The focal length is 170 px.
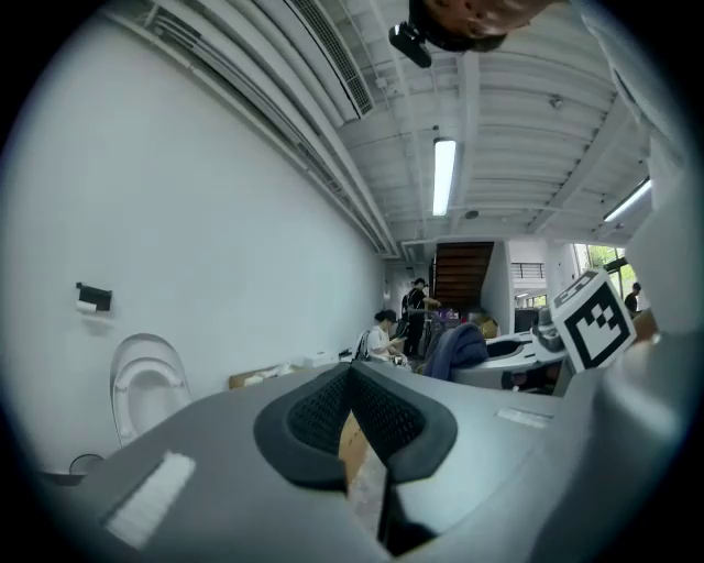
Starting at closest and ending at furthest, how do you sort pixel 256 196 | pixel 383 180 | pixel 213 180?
pixel 213 180
pixel 256 196
pixel 383 180

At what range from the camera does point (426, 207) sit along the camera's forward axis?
2.387m

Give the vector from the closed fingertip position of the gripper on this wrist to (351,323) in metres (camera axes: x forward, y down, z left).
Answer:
(2.475, 0.628, 0.051)

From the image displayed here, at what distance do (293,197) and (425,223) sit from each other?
7.205ft

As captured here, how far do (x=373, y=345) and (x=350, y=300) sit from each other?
81.7 cm

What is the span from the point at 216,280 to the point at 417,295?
10.281 feet

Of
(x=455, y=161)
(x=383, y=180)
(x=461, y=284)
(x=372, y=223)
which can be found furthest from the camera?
(x=461, y=284)

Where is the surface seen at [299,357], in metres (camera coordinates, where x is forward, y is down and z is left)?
(1.492, 0.751, 0.529)

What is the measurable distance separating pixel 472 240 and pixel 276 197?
335.8 cm

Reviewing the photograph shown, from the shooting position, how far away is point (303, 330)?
5.123 ft

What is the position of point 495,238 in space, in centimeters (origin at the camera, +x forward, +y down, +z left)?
(251.8, -80.9, -265.3)

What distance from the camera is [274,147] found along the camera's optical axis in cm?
113.2

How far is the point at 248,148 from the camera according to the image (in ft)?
3.016

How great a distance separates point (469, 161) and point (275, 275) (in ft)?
6.991

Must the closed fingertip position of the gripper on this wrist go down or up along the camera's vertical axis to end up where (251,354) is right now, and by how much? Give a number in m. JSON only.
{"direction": "down", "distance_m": 0.480}

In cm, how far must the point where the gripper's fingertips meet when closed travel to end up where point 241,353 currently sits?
123.7

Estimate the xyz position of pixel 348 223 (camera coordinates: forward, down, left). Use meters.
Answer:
(2.461, -0.878, 0.092)

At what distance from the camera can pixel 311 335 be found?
66.20 inches

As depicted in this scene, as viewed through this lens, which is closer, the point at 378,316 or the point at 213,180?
the point at 213,180

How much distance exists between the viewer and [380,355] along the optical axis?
194.4 centimetres

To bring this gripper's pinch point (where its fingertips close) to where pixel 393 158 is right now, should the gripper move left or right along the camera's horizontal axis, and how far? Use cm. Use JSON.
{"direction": "right", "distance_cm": 43.5}

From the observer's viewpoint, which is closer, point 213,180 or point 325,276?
point 213,180

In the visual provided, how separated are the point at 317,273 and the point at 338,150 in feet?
4.012

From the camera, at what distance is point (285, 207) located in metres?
1.337

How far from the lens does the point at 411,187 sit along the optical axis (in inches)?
80.00

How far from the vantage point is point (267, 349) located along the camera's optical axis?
46.00 inches

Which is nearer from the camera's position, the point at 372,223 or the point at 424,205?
the point at 424,205
